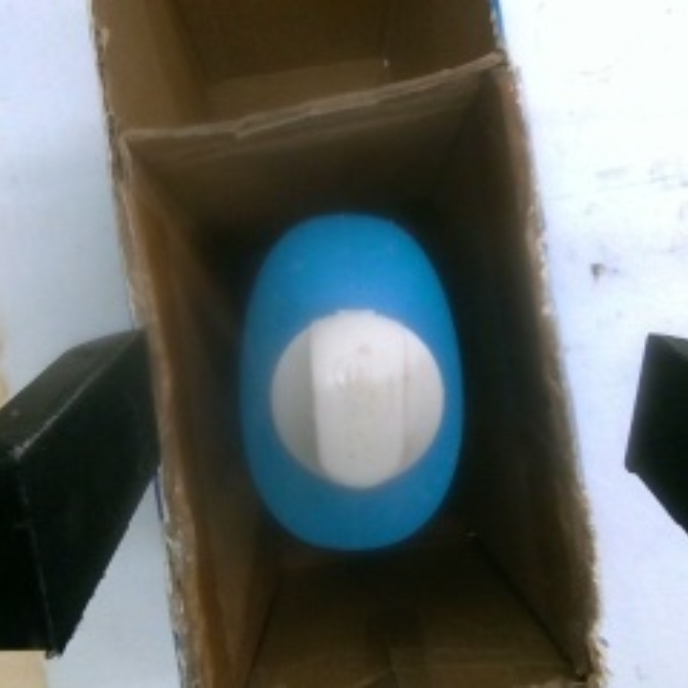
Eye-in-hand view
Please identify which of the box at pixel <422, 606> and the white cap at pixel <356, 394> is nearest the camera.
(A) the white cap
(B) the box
A
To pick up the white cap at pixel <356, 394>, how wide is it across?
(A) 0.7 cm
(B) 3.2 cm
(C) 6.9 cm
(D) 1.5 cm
B
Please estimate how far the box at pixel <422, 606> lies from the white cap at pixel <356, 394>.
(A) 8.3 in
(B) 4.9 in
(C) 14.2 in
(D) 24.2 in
B
